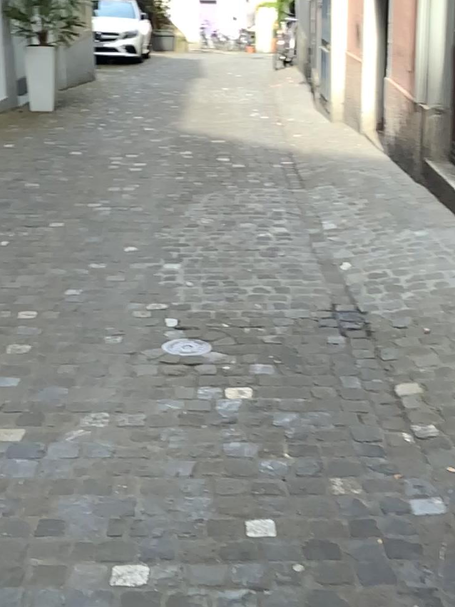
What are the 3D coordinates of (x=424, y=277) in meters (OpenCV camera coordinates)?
(0.91, -0.12, 4.60)

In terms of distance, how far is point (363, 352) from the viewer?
12.5 feet

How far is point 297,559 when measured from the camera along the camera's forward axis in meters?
2.57

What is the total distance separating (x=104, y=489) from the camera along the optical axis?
2.87 metres

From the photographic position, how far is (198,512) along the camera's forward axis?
9.07 feet

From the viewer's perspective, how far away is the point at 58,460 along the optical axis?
3.01 metres

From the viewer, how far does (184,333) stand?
13.1 ft

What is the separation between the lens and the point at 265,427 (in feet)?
10.6

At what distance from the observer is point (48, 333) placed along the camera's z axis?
3970 mm

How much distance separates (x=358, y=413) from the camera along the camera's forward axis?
333 cm
